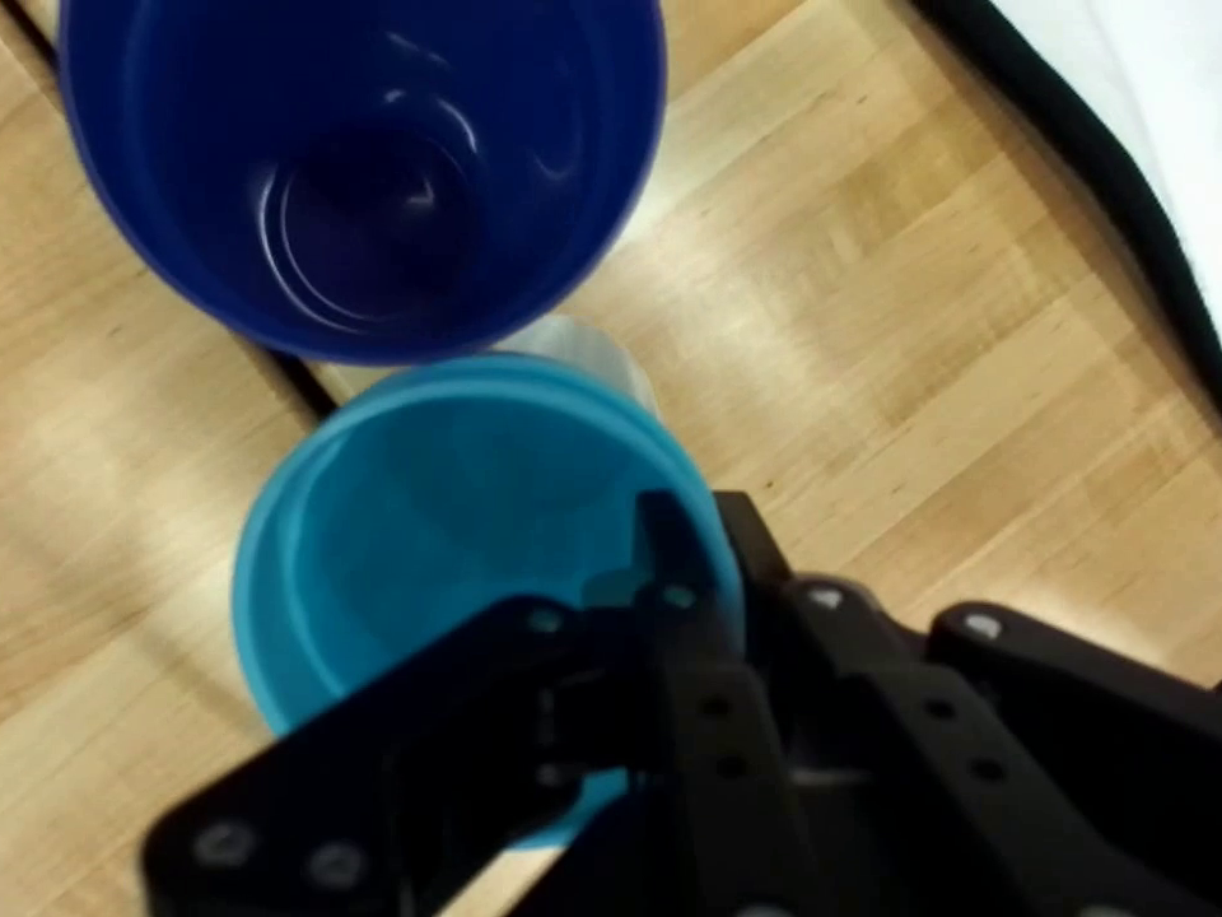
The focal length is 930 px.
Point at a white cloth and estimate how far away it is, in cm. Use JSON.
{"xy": [1209, 78], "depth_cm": 31.6}
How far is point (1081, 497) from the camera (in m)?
0.329
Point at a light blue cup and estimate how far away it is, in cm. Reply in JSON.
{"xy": [400, 545], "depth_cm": 19.4}
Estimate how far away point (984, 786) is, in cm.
8.5
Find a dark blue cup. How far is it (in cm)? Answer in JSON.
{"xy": [365, 161], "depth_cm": 27.1}
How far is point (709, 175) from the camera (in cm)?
29.8
